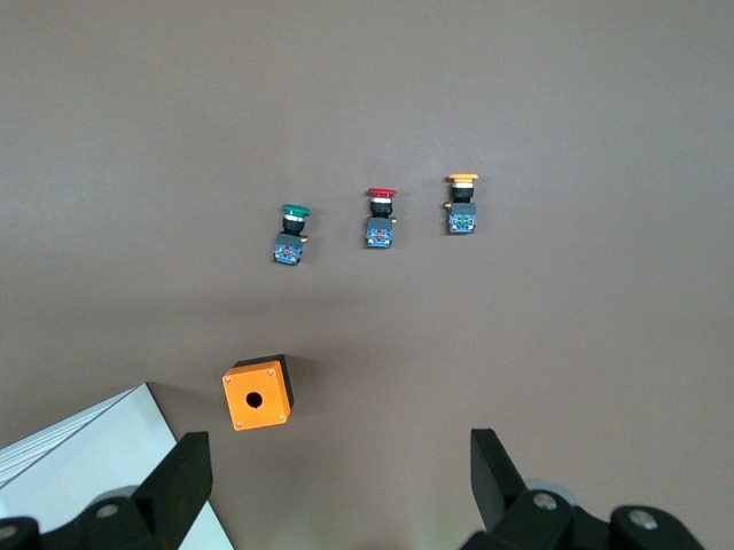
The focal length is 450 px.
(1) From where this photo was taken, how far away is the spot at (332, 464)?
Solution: Its depth is about 66.4 cm.
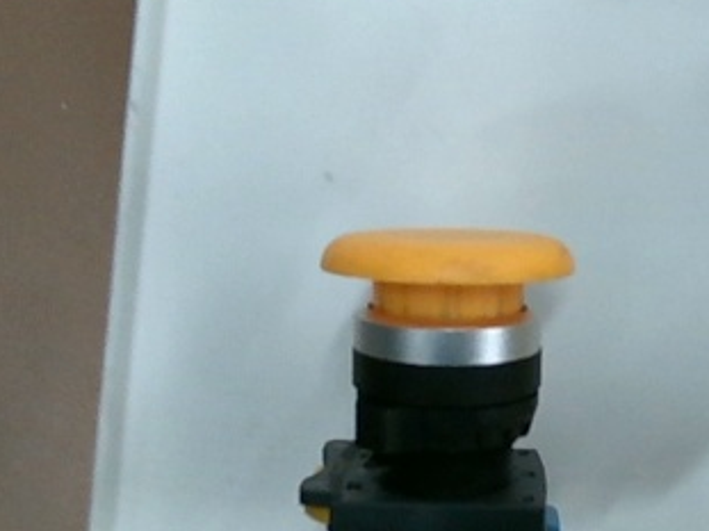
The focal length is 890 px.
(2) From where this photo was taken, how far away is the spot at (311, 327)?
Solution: Its depth is about 21.1 cm.
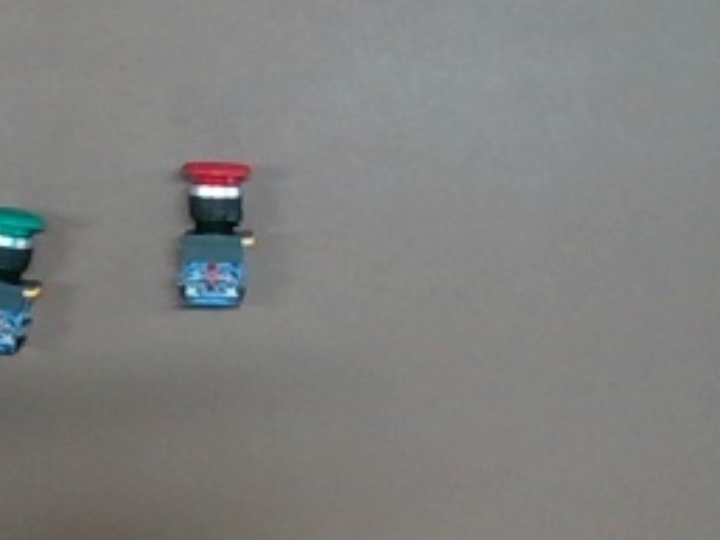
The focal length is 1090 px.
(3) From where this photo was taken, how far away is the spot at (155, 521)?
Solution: Its depth is about 62.3 cm.
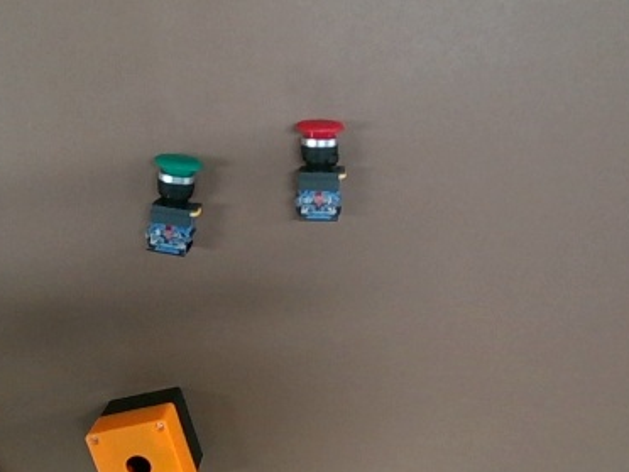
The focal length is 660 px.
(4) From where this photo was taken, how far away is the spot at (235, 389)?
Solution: Its depth is about 60.0 cm.
